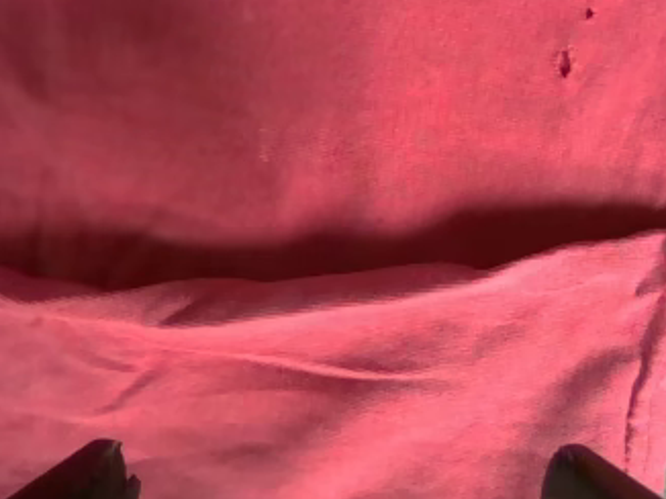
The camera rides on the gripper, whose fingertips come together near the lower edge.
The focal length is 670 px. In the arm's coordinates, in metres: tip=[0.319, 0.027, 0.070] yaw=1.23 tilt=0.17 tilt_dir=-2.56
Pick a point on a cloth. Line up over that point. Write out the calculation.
Cloth: pixel (225, 166)
Going straight down, the gripper lands at: (376, 285)
Offset right in the image ≈ -0.038 m
Offset up in the image ≈ 0.027 m
Image right, in the arm's axes = (cos(yaw), sin(yaw)) = (cos(1.23), sin(1.23)) = (0.334, 0.942)
Image up, in the arm's axes = (-sin(yaw), cos(yaw)) = (-0.942, 0.334)
Move = offset right * image right + offset up * image up = -0.038 * (0.334, 0.942) + 0.027 * (-0.942, 0.334) = (-0.038, -0.027) m
New position = tip + move = (0.319, 0.027) + (-0.038, -0.027) = (0.281, 0.000) m
Length of the move = sqrt((-0.038)^2 + (-0.027)^2) = 0.047 m
Lined up before moving (within 0.02 m)? 0.047 >= 0.02, so no
